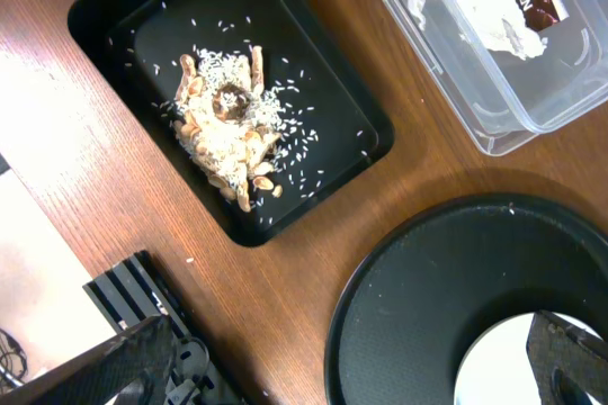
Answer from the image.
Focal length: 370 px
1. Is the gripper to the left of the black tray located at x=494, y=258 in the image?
yes
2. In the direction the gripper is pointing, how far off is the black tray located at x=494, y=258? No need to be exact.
It's 264 mm.
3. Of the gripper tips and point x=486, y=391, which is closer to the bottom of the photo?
Point x=486, y=391 is closer to the bottom edge than the gripper tips.
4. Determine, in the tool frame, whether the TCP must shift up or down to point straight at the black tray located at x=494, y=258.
You'd move down.
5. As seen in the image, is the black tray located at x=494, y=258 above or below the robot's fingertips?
The black tray located at x=494, y=258 appears above the robot's fingertips in the image.
